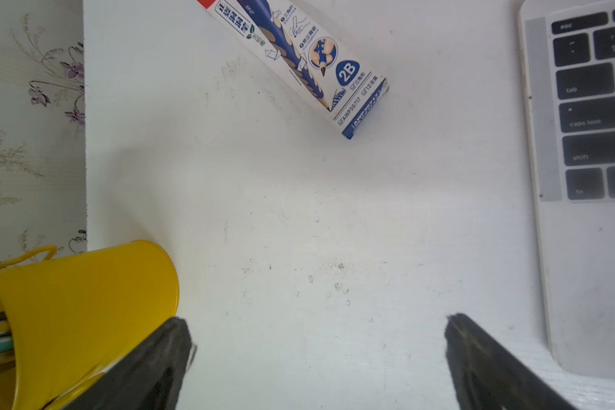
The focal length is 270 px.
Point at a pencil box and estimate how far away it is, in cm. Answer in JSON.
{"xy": [332, 79], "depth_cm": 19.9}
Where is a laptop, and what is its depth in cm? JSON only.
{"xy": [614, 9], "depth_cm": 15.4}
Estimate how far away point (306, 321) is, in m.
0.217
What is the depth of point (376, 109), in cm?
20.3
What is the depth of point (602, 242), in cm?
15.4
